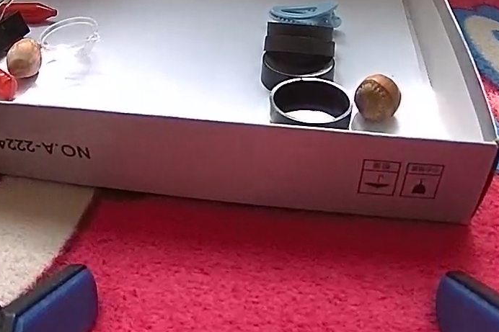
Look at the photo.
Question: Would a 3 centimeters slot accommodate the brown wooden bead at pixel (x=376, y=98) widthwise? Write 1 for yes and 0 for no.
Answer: 1

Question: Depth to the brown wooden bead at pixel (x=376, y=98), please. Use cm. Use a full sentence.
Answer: From the lens, the brown wooden bead at pixel (x=376, y=98) is about 21.7 centimeters away.

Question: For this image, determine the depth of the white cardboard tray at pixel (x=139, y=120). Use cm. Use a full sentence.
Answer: The z-distance from the camera to the white cardboard tray at pixel (x=139, y=120) is 16.6 centimeters.

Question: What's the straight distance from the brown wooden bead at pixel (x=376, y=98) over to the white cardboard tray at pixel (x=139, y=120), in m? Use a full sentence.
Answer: The direct distance between the brown wooden bead at pixel (x=376, y=98) and the white cardboard tray at pixel (x=139, y=120) works out to 0.099 meters.

